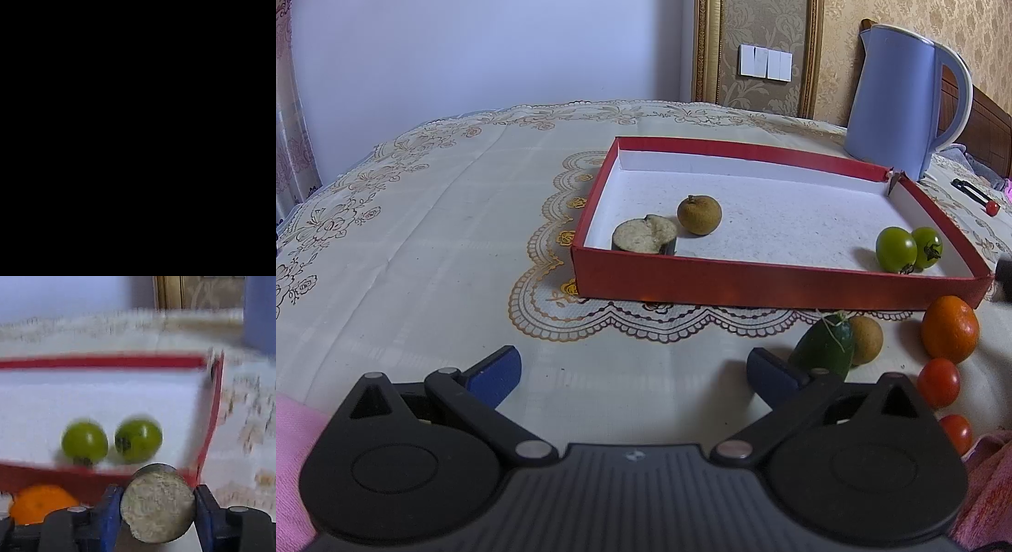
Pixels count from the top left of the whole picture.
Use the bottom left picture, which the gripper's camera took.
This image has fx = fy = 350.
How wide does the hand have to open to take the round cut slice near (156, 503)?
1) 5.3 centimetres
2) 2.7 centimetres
2
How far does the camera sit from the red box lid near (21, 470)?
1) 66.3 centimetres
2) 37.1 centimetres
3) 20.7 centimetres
3
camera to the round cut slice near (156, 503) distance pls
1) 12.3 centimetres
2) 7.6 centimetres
1
